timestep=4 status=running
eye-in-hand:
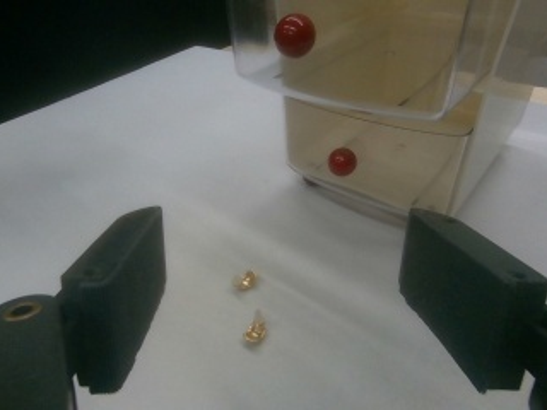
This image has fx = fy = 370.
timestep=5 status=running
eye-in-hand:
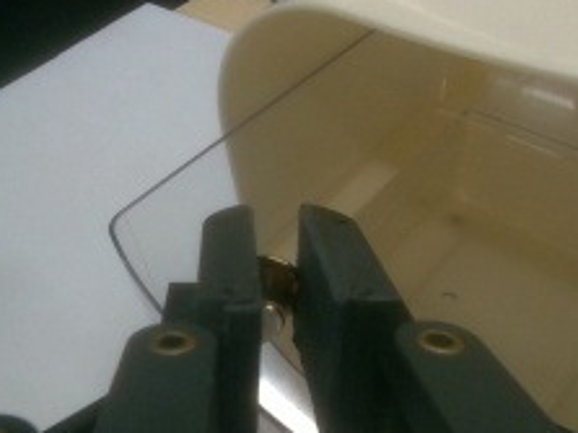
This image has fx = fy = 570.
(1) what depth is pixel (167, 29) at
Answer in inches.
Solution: roughly 21.5 in
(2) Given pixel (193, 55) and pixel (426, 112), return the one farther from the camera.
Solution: pixel (193, 55)
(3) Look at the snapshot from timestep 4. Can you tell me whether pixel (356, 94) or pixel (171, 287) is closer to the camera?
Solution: pixel (356, 94)
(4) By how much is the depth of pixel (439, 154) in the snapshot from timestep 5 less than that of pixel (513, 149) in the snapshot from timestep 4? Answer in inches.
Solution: 1.8 in
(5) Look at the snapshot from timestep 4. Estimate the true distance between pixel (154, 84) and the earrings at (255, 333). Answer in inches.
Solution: roughly 17.2 in
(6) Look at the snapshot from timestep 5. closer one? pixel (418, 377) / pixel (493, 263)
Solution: pixel (418, 377)
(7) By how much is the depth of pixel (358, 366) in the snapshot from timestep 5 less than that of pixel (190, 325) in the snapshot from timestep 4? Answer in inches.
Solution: 5.2 in
